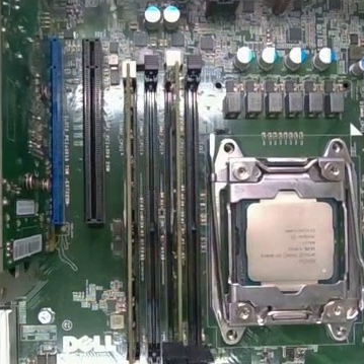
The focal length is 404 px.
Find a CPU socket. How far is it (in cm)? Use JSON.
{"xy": [290, 243], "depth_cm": 19.7}
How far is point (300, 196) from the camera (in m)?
0.198
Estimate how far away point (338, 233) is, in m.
0.203
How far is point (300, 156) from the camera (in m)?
0.203
